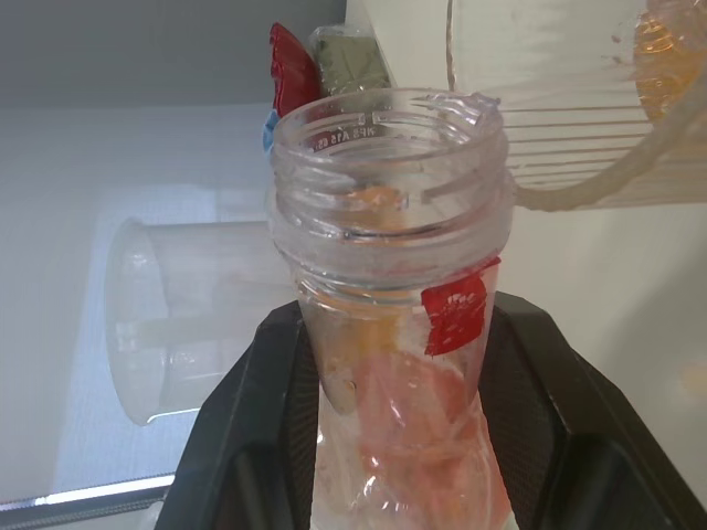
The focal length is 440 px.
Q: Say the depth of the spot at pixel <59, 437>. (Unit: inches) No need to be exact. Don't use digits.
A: Twenty-five inches
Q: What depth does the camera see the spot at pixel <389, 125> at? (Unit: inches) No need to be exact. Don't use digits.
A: Three inches
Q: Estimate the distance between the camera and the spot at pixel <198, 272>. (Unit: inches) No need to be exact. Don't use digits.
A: Thirteen inches
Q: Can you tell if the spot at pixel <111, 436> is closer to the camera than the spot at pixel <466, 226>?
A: No
